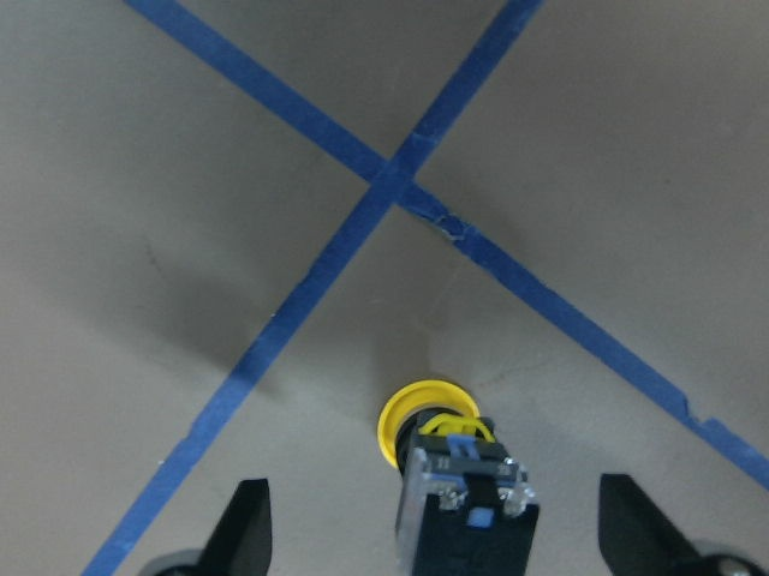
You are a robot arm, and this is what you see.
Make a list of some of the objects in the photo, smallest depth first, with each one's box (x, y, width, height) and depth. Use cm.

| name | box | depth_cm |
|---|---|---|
| blue tape | [82, 0, 459, 576] | 19.5 |
| blue tape | [400, 185, 369, 305] | 20.1 |
| yellow ring | [377, 379, 104, 89] | 20.8 |

